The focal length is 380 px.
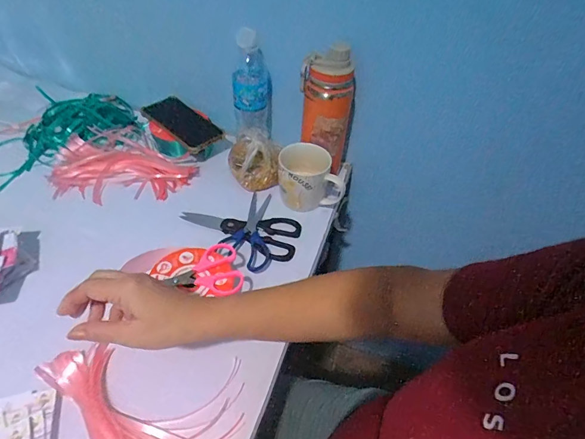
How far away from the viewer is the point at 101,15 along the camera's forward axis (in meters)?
0.737

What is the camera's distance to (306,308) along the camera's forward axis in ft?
1.282

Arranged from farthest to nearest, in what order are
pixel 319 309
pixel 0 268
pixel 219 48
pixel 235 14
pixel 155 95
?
pixel 155 95, pixel 219 48, pixel 235 14, pixel 0 268, pixel 319 309

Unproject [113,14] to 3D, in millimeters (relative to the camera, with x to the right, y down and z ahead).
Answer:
(-346, -397, 728)

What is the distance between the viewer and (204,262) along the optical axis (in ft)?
1.675

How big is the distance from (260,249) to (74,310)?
0.272 meters

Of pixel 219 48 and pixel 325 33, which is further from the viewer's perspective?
pixel 219 48

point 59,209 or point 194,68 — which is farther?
point 194,68

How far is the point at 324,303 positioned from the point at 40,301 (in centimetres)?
39.7

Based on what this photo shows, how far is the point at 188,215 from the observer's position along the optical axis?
62.2cm

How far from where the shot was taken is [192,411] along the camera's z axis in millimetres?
430

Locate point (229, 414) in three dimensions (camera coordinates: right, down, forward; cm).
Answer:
(-7.2, 22.3, 43.1)

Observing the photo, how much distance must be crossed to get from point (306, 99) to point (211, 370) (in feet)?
1.396

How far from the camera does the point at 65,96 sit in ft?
2.881

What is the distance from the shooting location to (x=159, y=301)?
35.5 cm

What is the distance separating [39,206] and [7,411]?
1.072 feet

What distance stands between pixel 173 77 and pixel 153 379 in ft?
2.030

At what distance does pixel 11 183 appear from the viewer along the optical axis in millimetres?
646

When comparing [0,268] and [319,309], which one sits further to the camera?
[0,268]

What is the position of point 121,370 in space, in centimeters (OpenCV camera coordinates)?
(-20.3, 17.9, 44.6)

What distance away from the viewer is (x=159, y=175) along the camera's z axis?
67.1cm

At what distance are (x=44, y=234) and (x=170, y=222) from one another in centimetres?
18.8

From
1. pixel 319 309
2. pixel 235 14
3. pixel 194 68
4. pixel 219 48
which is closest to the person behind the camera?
pixel 319 309
